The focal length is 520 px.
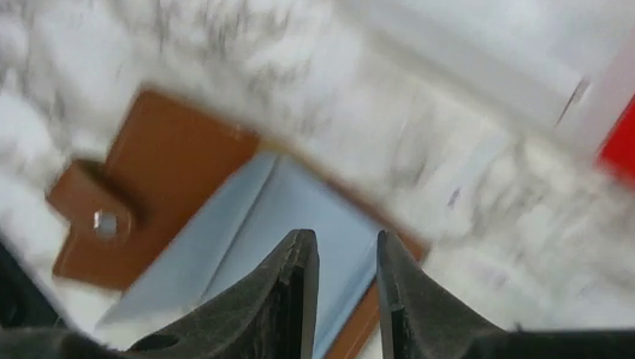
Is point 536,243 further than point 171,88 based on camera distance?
No

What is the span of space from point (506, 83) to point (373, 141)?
7.5cm

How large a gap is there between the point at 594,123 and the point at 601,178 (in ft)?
0.15

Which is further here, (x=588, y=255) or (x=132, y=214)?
(x=132, y=214)

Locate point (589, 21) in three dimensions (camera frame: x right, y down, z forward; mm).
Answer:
(109, -64, 198)

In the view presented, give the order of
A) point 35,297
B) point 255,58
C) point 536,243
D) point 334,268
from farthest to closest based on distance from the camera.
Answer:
point 35,297 > point 255,58 > point 334,268 > point 536,243

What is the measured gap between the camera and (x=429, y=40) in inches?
7.73

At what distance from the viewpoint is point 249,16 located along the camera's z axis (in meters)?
0.28

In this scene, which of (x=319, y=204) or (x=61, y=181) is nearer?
(x=61, y=181)

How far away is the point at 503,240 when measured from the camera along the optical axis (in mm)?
214

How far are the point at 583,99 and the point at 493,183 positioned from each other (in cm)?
6.4

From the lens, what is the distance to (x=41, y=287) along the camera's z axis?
350 mm

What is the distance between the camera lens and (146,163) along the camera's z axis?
239 millimetres

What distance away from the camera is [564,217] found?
0.664ft

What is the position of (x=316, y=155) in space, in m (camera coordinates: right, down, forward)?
(0.000, -0.012, 0.257)

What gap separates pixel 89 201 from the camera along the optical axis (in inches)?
9.10

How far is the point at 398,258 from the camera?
11.5 centimetres

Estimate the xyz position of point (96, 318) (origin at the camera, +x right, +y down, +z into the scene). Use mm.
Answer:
(-132, 84, 327)

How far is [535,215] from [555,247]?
0.01 metres

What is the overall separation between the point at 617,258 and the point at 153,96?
0.661 ft

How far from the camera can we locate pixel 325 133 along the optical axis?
25.4 cm

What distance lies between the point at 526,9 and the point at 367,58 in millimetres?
73

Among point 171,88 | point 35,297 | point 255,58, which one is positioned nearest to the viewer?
point 255,58
